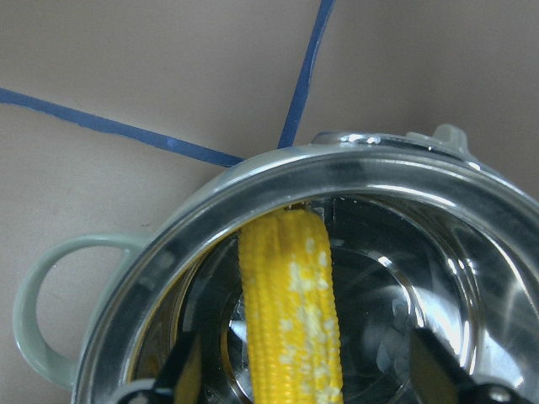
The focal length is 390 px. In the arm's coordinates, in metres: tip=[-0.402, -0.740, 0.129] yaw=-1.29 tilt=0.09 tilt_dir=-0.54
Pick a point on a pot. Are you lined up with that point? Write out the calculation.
Pot: at (434, 236)
Spot straight below the gripper: (293, 318)
Offset right in the picture ≈ 0.089 m
Offset up in the picture ≈ 0.033 m
Picture right, in the arm's axes = (cos(yaw), sin(yaw)) = (cos(-1.29), sin(-1.29)) = (0.277, -0.961)
Picture up, in the arm's axes = (-sin(yaw), cos(yaw)) = (0.961, 0.277)
Move = offset right × picture right + offset up × picture up = 0.089 × (0.277, -0.961) + 0.033 × (0.961, 0.277) = (0.056, -0.076) m
Target = tip + move = (-0.402, -0.740) + (0.056, -0.076) = (-0.346, -0.816) m
Distance to move = √(0.056² + (-0.076)²) = 0.094 m
Lined up (within 0.02 m)? 0.094 ≥ 0.02, so no
